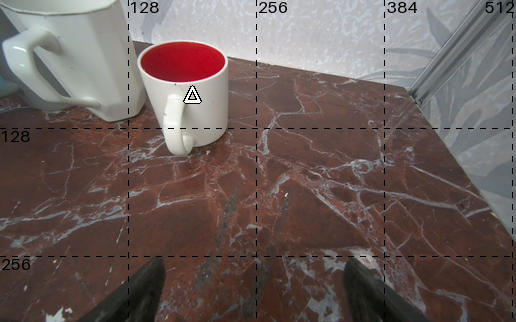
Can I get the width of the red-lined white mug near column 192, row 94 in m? 0.079
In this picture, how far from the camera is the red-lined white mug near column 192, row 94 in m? 0.164
